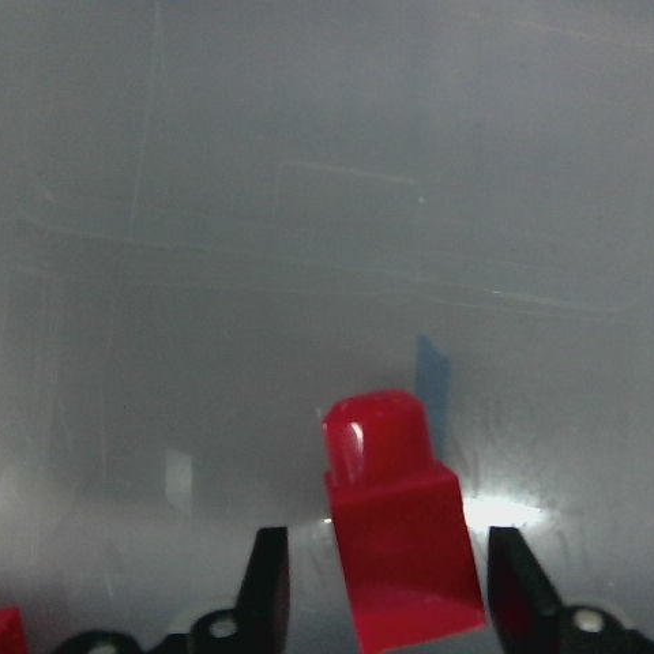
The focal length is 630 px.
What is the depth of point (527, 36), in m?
0.184
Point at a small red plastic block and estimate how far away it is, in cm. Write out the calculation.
Location: (394, 497)
Opposite edges: (336, 531), (461, 504)
Size in the image = sqrt((461 - 336)^2 + (531 - 504)^2) = 128 px
Real size ≈ 3.0 cm
Depth = focal length * real size / size in the image = 630 * 3.0 / 128 = 14.8 cm
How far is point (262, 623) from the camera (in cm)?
11.5
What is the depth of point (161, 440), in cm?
17.5
